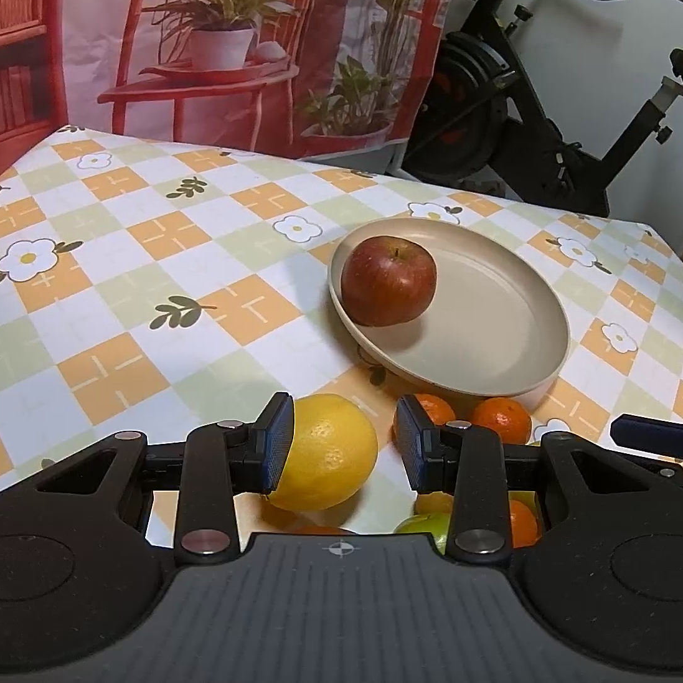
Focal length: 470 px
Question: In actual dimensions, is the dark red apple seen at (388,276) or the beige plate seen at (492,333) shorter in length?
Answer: dark red apple

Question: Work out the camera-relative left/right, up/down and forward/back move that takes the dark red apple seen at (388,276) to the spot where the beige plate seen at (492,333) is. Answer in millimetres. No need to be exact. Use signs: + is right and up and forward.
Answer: (88, -42, 54)

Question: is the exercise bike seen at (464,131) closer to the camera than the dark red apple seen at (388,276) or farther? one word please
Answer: farther

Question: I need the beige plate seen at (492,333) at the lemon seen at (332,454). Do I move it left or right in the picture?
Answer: left

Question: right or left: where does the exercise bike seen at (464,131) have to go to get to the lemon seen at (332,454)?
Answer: left

